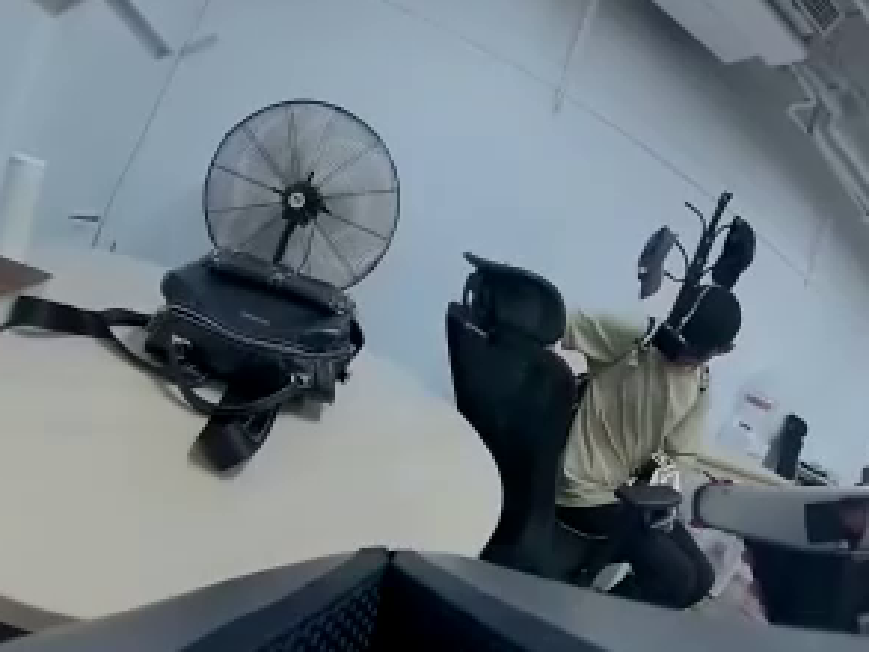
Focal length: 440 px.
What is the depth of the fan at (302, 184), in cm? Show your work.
True span ≈ 74.4 cm
Opposite edges: (214, 155), (399, 217)
Span in pixels = √((399 - 214)² + (217 - 155)²) = 195 px
Distance = focal length × true span / span in pixels = 440 × 74.4 / 195 = 167.9 cm
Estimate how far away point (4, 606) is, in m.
0.16
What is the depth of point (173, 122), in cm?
169.1
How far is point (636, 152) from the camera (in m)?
2.19
